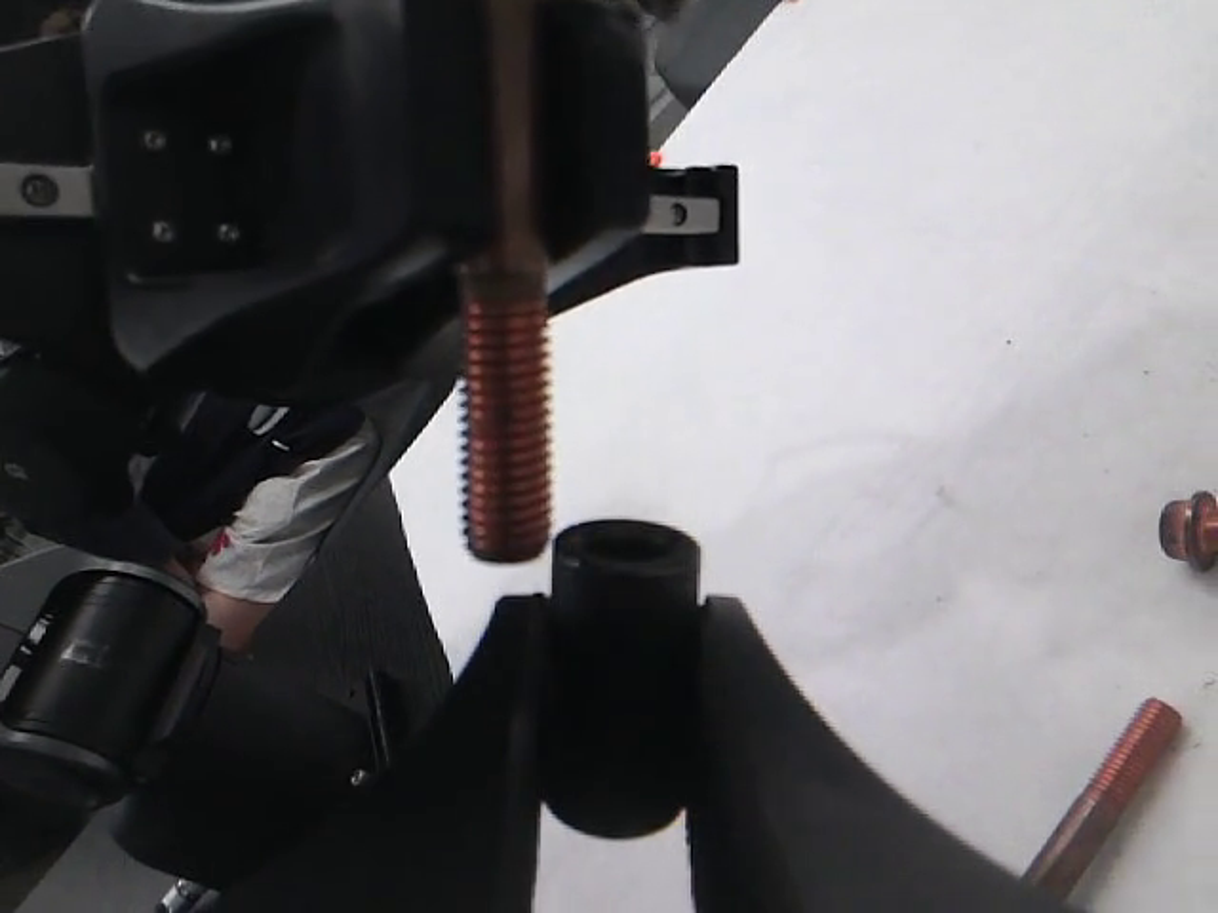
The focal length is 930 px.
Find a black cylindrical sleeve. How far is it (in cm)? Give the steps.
Position in the image: (625, 666)
Edges: (612, 838), (627, 521)
Span in pixels = √((627 - 612)² + (838 - 521)²) = 317 px
Actual span ≈ 3.7 cm
Depth = focal length · actual span / span in pixels = 930 · 3.7 / 317 = 10.9 cm
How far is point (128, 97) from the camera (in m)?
0.103
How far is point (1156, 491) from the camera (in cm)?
25.8
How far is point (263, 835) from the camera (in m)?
0.427
